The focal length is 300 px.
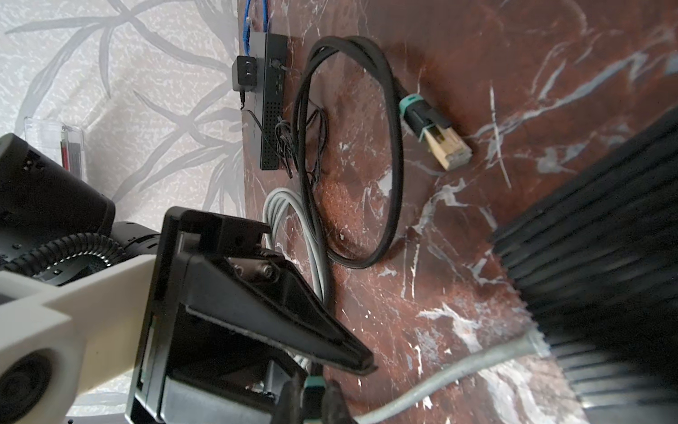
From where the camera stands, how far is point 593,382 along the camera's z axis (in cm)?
8.7

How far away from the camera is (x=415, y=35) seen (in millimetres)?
176

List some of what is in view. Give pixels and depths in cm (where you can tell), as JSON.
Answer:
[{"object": "switch", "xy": [271, 100], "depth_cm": 38.7}, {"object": "teal ring", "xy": [314, 382]}]

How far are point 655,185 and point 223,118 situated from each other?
75.2 centimetres

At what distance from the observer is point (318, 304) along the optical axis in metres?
0.148

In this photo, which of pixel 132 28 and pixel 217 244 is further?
pixel 132 28

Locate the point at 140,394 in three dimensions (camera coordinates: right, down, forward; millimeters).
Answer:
(-92, 78, 129)

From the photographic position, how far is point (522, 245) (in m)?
0.102

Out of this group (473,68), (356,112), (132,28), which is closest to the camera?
(473,68)

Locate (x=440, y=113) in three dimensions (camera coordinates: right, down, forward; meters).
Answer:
(0.050, -0.046, 0.161)

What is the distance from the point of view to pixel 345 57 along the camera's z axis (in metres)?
0.245

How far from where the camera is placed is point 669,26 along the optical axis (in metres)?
0.093

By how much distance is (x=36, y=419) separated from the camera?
7.5cm

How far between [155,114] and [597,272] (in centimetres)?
76.9

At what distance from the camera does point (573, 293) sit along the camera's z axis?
0.296 ft

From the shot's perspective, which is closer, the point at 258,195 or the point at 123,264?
the point at 123,264

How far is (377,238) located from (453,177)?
7.7 cm

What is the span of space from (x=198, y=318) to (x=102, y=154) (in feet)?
2.206
